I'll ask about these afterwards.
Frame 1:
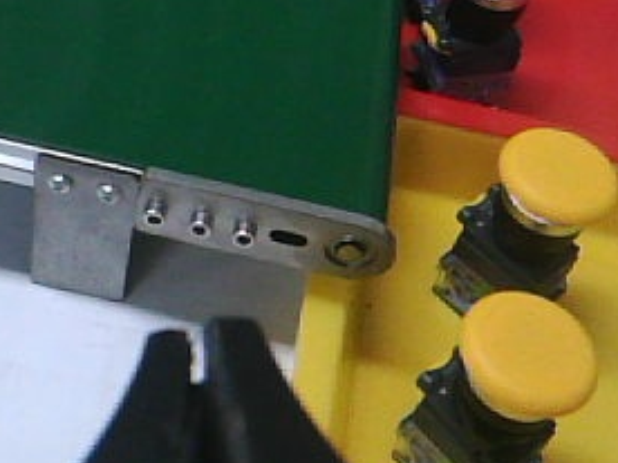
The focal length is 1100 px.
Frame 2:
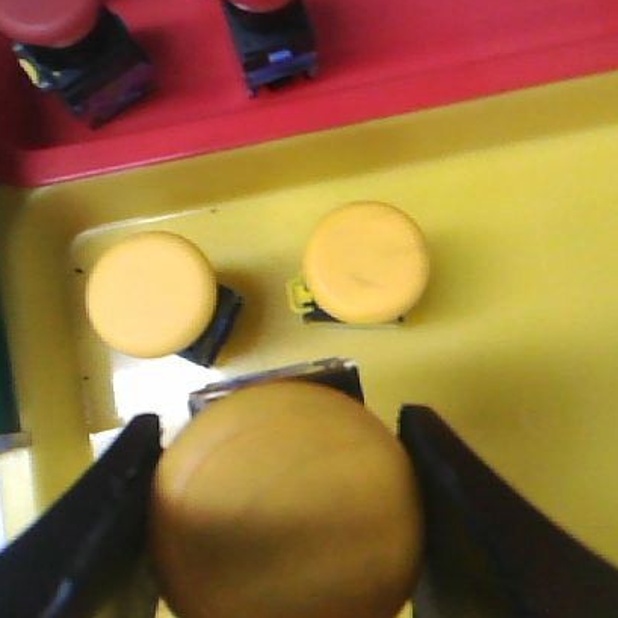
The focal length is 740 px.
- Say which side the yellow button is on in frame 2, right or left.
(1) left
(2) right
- 1
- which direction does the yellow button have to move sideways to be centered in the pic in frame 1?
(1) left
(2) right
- 1
